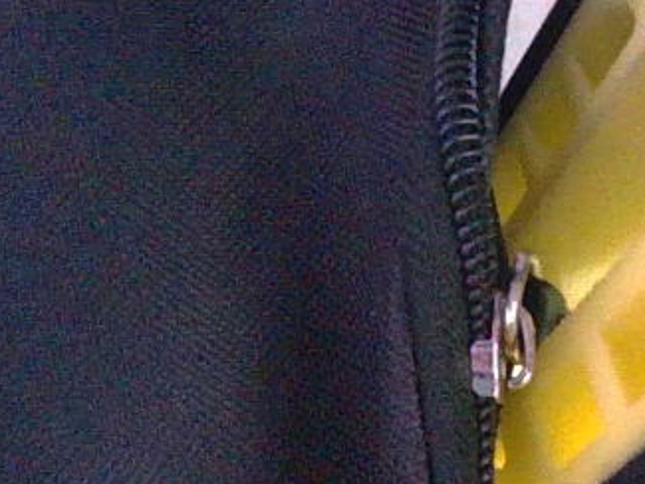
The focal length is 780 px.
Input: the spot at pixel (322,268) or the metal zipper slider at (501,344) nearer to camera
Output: the metal zipper slider at (501,344)
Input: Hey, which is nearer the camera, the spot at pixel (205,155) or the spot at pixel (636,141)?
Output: the spot at pixel (636,141)
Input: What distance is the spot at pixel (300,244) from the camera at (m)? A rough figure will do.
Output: approximately 0.13 metres
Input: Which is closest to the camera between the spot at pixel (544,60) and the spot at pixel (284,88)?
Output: the spot at pixel (544,60)
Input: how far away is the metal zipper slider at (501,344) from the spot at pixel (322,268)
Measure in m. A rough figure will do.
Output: approximately 0.05 metres
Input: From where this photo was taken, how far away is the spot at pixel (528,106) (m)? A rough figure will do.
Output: approximately 0.11 metres
